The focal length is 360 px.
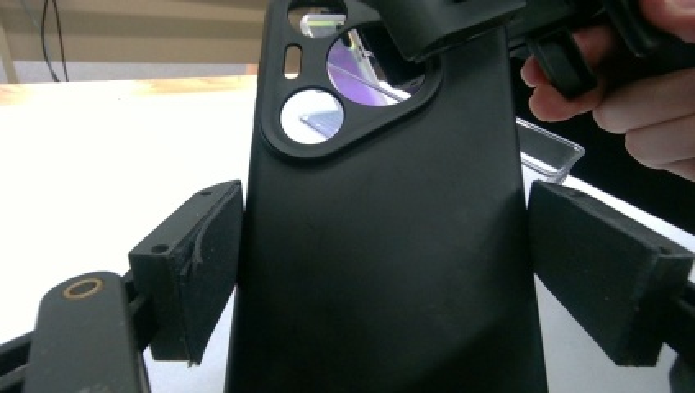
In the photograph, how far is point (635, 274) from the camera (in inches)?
2.40

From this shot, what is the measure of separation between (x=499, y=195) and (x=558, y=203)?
0.56 inches

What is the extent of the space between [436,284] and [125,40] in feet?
5.115

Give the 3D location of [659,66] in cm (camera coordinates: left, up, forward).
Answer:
(-11.4, 4.8, 12.9)

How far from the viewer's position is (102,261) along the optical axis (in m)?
0.188

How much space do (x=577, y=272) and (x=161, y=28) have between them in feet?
5.153

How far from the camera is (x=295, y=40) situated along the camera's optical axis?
10.2 centimetres

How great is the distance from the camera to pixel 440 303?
3.20 inches

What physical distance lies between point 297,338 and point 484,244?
0.161ft

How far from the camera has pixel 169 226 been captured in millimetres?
71

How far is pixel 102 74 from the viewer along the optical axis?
130.1 centimetres

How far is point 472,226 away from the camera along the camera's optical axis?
87 millimetres

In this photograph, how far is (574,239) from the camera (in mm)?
74

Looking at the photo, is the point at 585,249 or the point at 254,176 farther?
the point at 254,176

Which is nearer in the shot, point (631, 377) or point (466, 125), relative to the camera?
point (466, 125)

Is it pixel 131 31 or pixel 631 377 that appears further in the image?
pixel 131 31

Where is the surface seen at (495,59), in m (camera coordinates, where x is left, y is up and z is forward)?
(-0.043, 0.040, 0.103)
